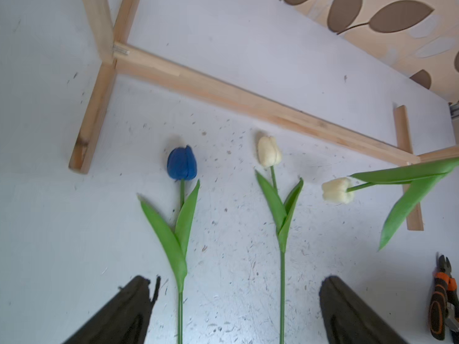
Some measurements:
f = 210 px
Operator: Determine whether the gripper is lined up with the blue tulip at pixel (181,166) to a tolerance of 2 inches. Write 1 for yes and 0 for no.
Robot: 0
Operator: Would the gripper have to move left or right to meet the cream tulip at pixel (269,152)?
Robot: Right.
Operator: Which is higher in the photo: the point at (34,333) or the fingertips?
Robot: The fingertips.
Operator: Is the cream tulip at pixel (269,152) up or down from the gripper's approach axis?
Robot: Down.
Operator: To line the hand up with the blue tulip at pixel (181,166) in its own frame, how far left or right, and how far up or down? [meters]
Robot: Left: 0.069 meters, down: 0.024 meters.
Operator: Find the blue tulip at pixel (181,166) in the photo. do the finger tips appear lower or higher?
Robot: Lower.
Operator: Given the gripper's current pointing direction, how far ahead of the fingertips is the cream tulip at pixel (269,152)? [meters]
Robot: 0.220 meters.
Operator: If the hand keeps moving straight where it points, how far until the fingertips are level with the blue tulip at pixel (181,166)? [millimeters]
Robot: 165 millimeters.
